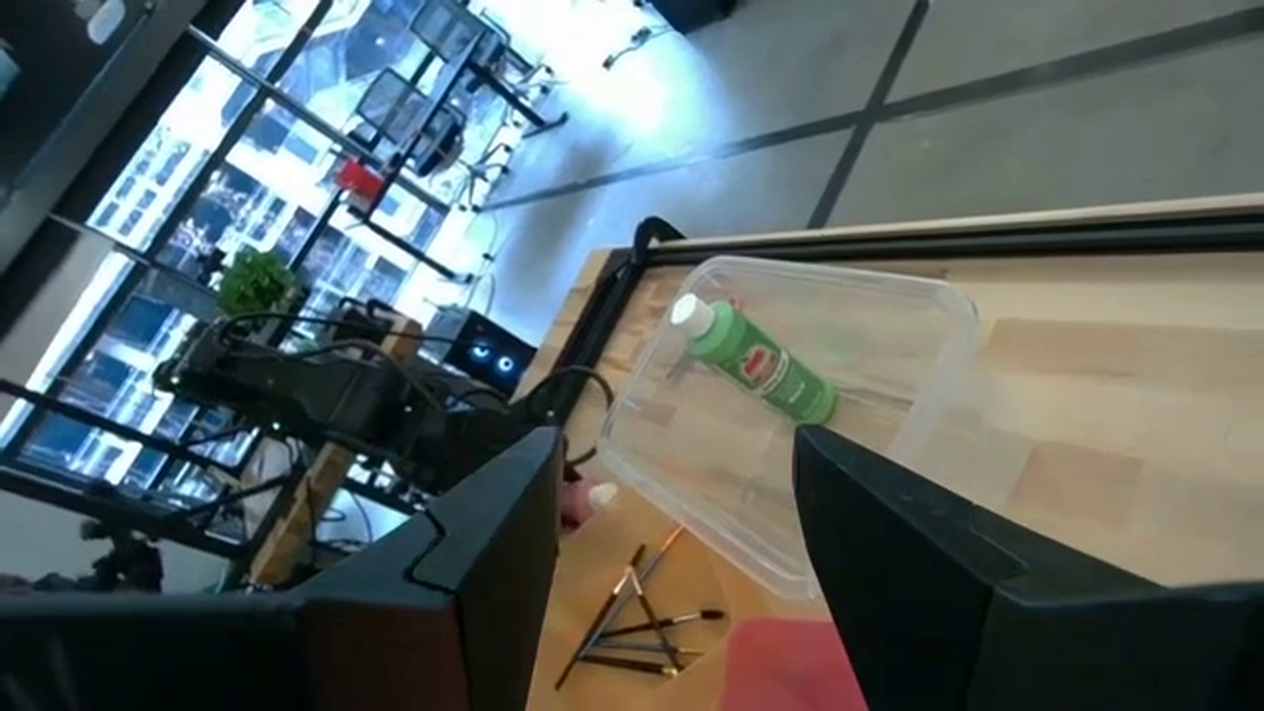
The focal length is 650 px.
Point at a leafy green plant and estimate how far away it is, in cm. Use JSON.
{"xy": [257, 283], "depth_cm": 170.6}
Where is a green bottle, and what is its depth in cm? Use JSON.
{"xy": [731, 344], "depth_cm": 48.3}
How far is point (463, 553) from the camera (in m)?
0.064
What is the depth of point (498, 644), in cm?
7.0
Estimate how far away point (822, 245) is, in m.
0.652
